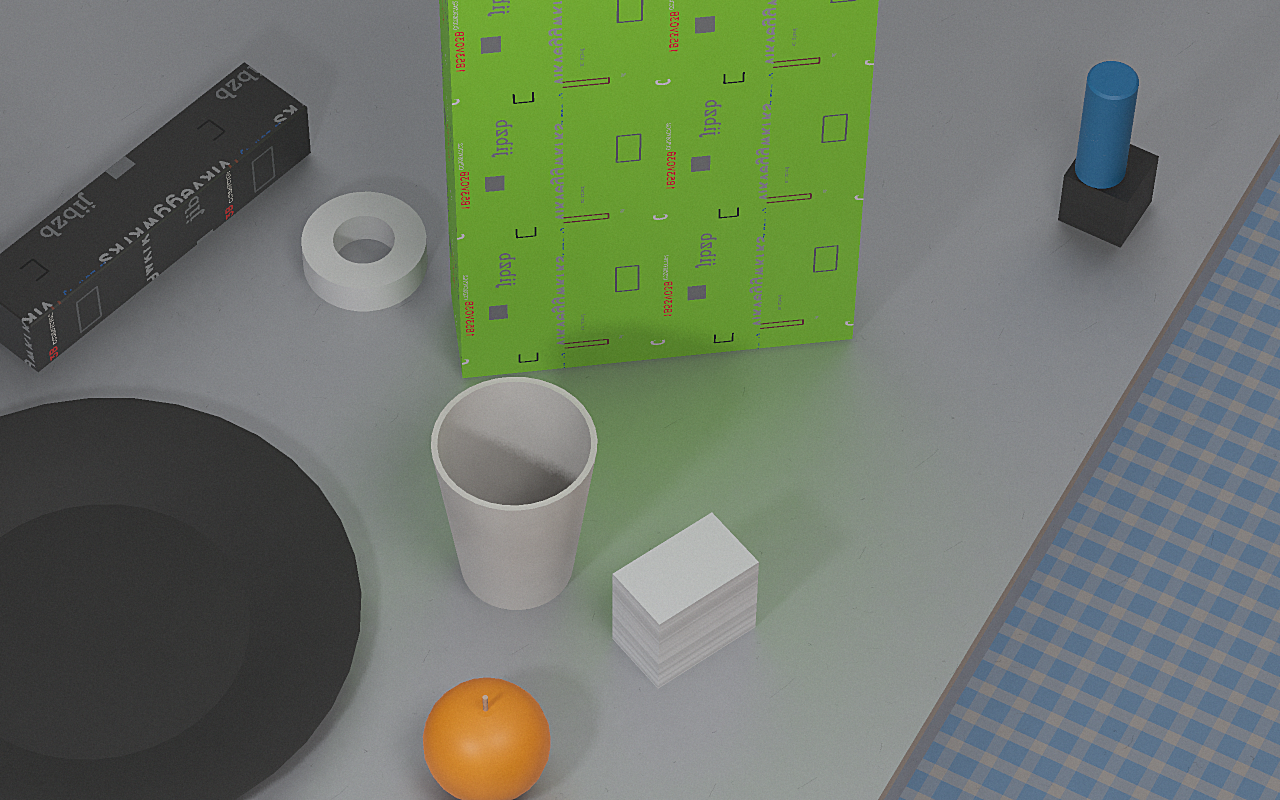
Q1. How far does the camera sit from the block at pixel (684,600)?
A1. ~6.8 feet

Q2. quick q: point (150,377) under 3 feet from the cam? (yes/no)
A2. no

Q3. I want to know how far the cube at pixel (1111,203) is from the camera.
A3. ~7.4 feet

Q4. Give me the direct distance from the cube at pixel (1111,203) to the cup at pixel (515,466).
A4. ~1.2 feet

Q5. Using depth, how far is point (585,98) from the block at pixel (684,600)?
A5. ~0.8 feet

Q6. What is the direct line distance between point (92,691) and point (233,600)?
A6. ~0.3 feet

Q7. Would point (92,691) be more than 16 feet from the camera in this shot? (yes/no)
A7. no

